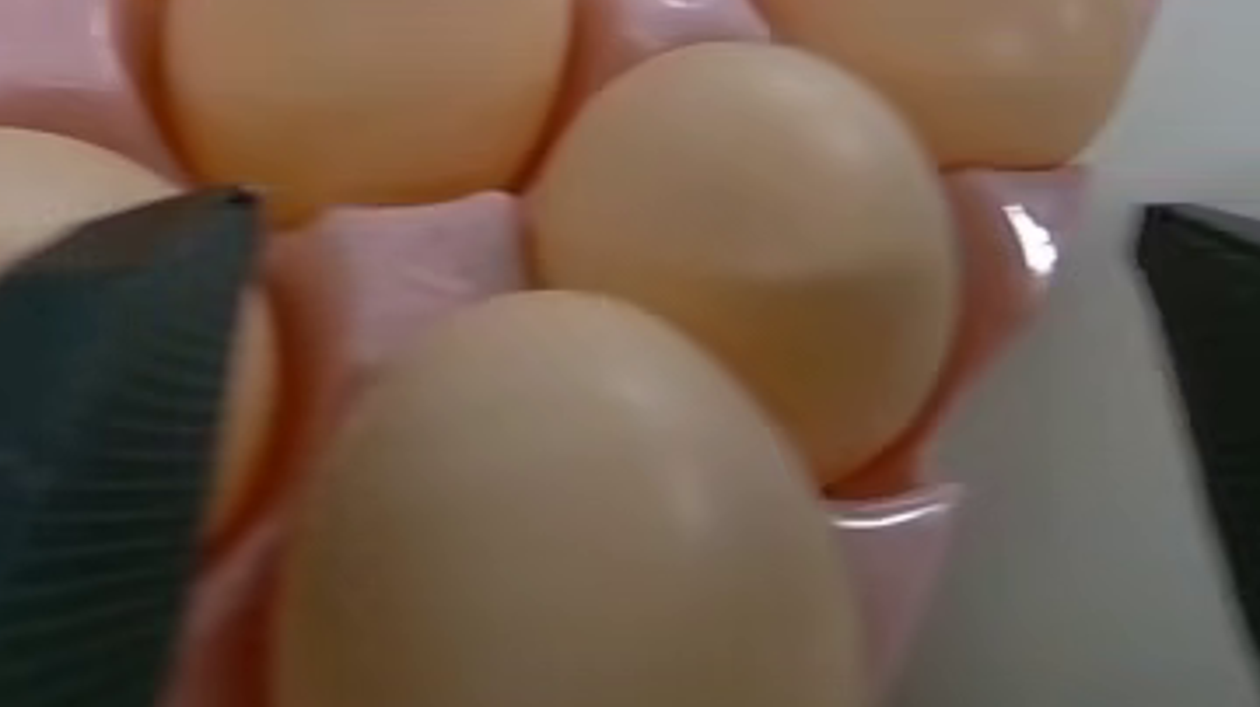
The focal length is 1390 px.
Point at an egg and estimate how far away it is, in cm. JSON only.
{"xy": [568, 656], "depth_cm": 8.0}
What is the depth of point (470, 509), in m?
0.086
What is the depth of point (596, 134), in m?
0.123
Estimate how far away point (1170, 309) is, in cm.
9.7
